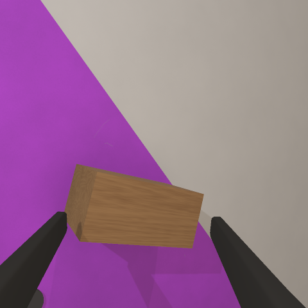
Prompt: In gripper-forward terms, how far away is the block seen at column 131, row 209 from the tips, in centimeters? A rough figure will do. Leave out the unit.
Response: 2

